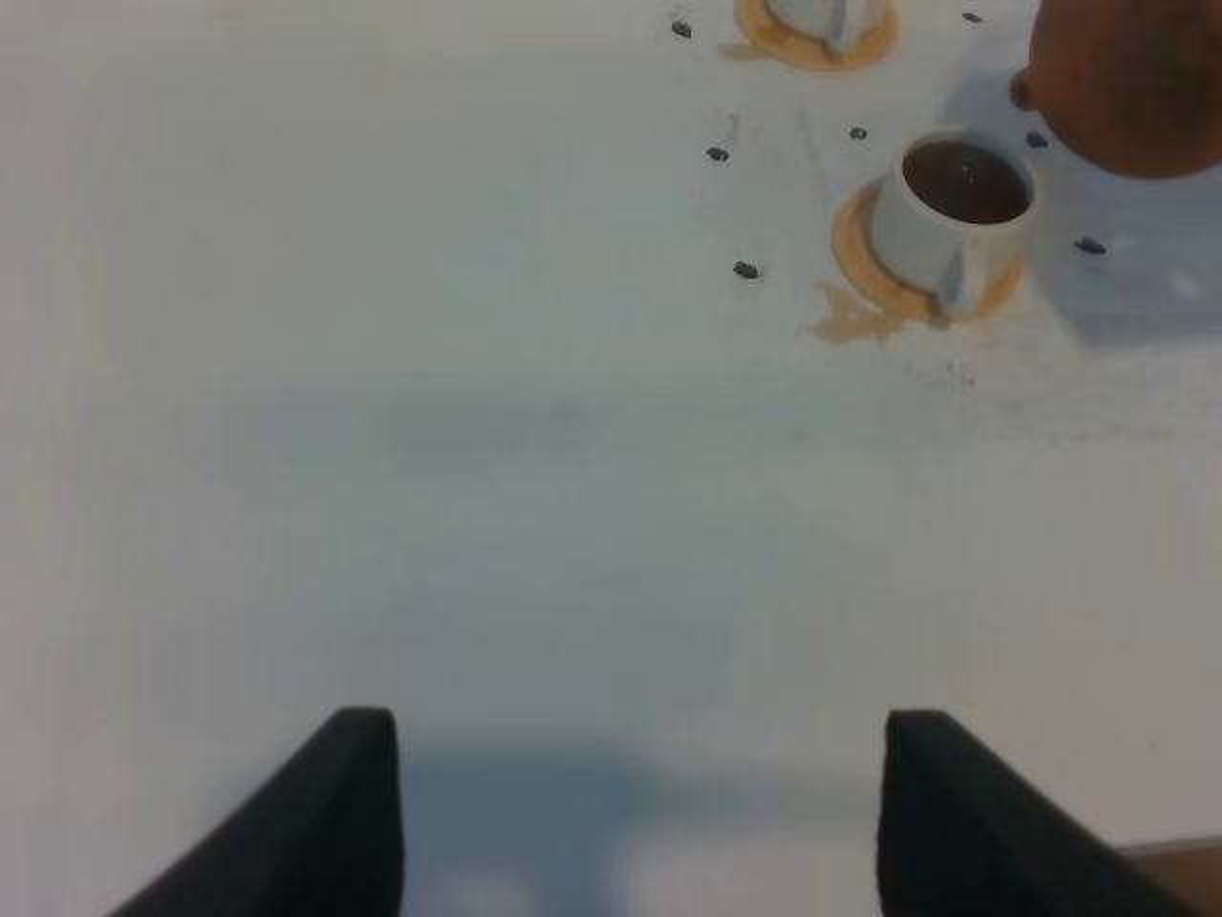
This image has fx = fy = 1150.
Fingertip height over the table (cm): 21.1
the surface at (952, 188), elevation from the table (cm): 2.9
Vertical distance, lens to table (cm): 33.1
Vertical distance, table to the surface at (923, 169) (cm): 3.5
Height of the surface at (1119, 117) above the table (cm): 8.2
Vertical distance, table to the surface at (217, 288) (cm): 0.0
